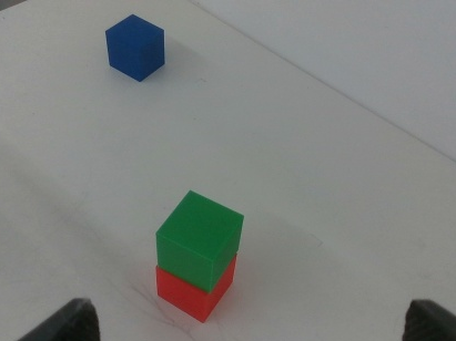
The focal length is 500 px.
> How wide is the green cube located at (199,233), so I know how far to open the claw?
0.062 m.
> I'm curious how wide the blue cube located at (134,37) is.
0.078 m.
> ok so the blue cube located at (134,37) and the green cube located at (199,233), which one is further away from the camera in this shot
The blue cube.
